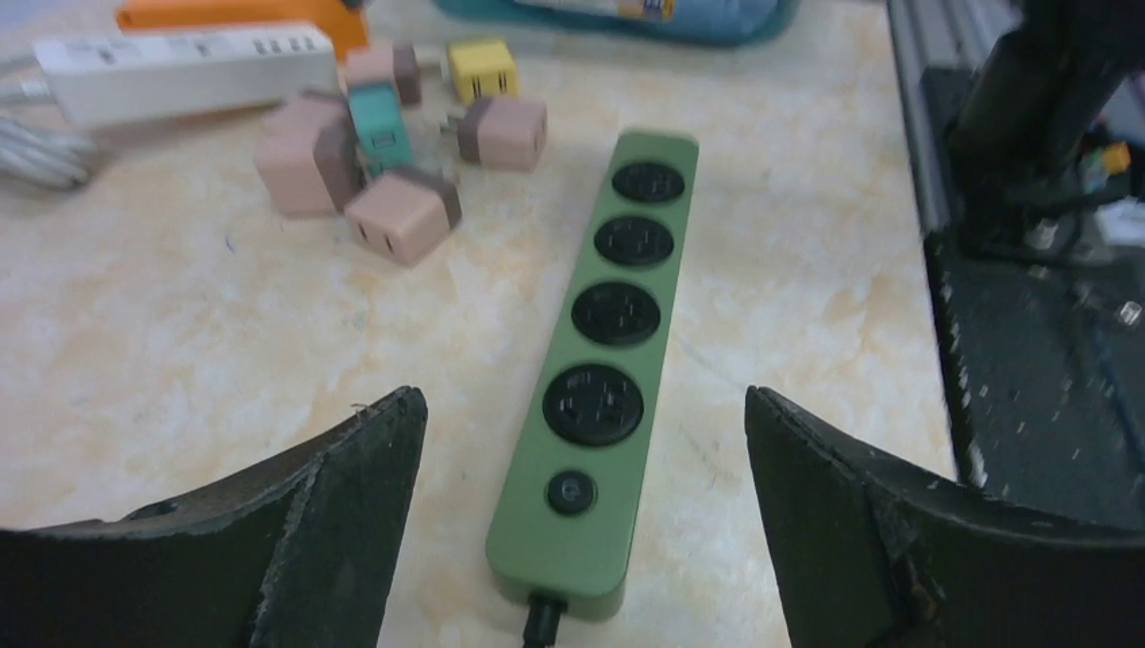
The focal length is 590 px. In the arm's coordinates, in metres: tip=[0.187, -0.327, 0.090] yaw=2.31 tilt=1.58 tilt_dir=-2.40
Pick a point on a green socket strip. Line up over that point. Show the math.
Green socket strip: pixel (558, 543)
Spot straight below the gripper: (589, 492)
Error right in the image ≈ -0.010 m
Error up in the image ≈ -0.017 m
Image right, in the arm's axes = (cos(yaw), sin(yaw)) = (cos(2.31), sin(2.31)) = (-0.674, 0.739)
Image up, in the arm's axes = (-sin(yaw), cos(yaw)) = (-0.739, -0.674)
Move = error right * image right + error up * image up = -0.010 * (-0.674, 0.739) + (-0.017) * (-0.739, -0.674) = (0.019, 0.004) m
New position = tip + move = (0.187, -0.327) + (0.019, 0.004) = (0.206, -0.323) m
Length of the move = sqrt(0.019^2 + 0.004^2) = 0.019 m
Lined up before the move (within 0.02 m)? 0.019 < 0.02, so yes
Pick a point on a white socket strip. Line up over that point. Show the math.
White socket strip: pixel (153, 74)
Spot straight below the gripper: (589, 492)
Error right in the image ≈ -0.254 m
Error up in the image ≈ 0.247 m
Image right, in the arm's axes = (cos(yaw), sin(yaw)) = (cos(2.31), sin(2.31)) = (-0.674, 0.739)
Image up, in the arm's axes = (-sin(yaw), cos(yaw)) = (-0.739, -0.674)
Move = error right * image right + error up * image up = -0.254 * (-0.674, 0.739) + 0.247 * (-0.739, -0.674) = (-0.011, -0.354) m
New position = tip + move = (0.187, -0.327) + (-0.011, -0.354) = (0.176, -0.681) m
Length of the move = sqrt((-0.011)^2 + (-0.354)^2) = 0.354 m
Lined up before the move (within 0.02 m)? 0.354 >= 0.02, so no
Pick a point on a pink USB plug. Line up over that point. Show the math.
Pink USB plug: pixel (498, 131)
Spot straight below the gripper: (589, 492)
Error right in the image ≈ -0.052 m
Error up in the image ≈ 0.219 m
Image right, in the arm's axes = (cos(yaw), sin(yaw)) = (cos(2.31), sin(2.31)) = (-0.674, 0.739)
Image up, in the arm's axes = (-sin(yaw), cos(yaw)) = (-0.739, -0.674)
Move = error right * image right + error up * image up = -0.052 * (-0.674, 0.739) + 0.219 * (-0.739, -0.674) = (-0.127, -0.186) m
New position = tip + move = (0.187, -0.327) + (-0.127, -0.186) = (0.060, -0.513) m
Length of the move = sqrt((-0.127)^2 + (-0.186)^2) = 0.225 m
Lined up before the move (within 0.02 m)? 0.225 >= 0.02, so no
